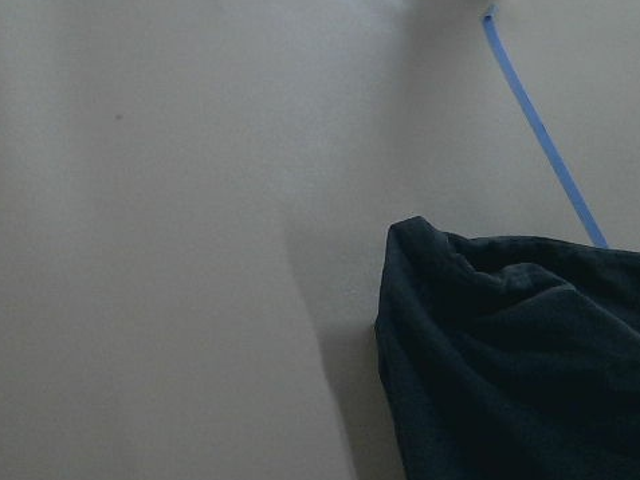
The point at 291,341 has a depth from the camera of 326 millimetres.
From the camera's viewpoint, the farther of the point at 238,235 and the point at 20,443 is the point at 238,235.
Seen from the camera, the point at 62,6 lies at a depth of 404 millimetres.
The range from the camera to the point at 264,113 is 397 millimetres.
The range from the camera to the point at 196,221 is 349 millimetres.
Seen from the camera, the point at 489,457 lies at a depth of 302 millimetres.
